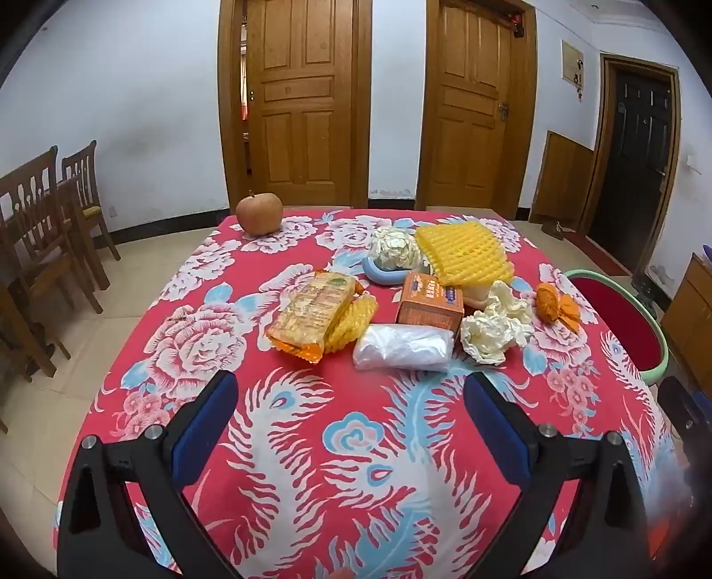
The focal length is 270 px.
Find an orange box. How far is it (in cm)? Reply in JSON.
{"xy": [426, 302], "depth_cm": 19.5}
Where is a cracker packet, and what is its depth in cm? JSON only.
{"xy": [300, 330], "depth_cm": 18.9}
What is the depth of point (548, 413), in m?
0.158
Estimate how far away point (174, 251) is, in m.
1.536
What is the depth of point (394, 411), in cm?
17.1
